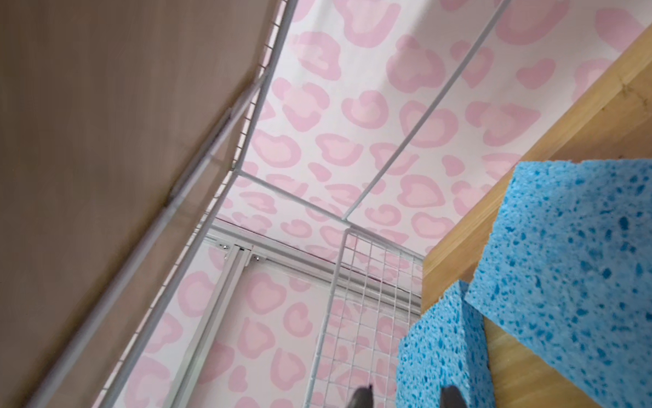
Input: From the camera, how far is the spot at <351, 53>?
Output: 15.6 in.
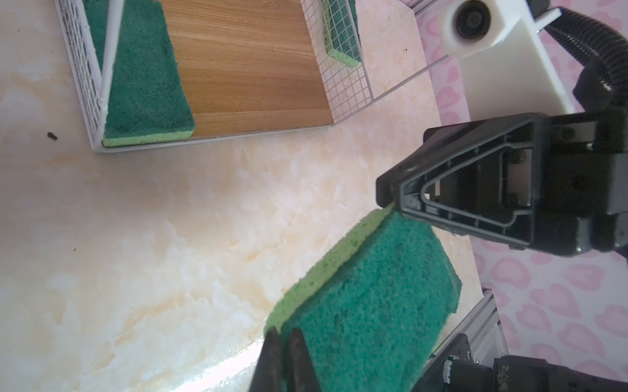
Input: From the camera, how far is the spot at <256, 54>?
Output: 12.2 in.
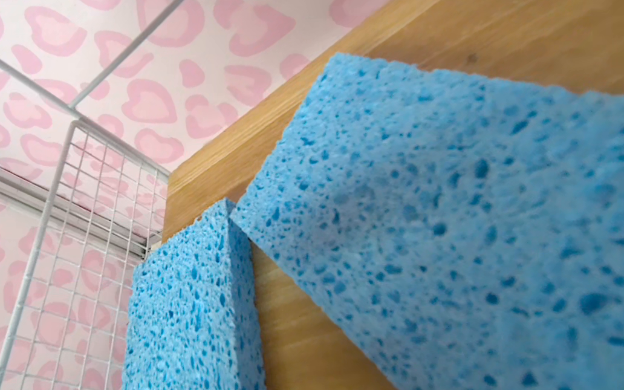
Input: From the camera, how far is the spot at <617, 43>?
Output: 5.3 in.
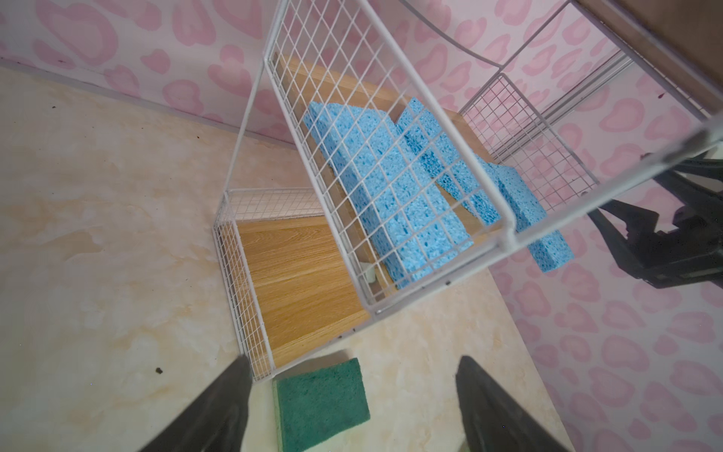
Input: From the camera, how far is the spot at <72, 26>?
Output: 12.5 in.
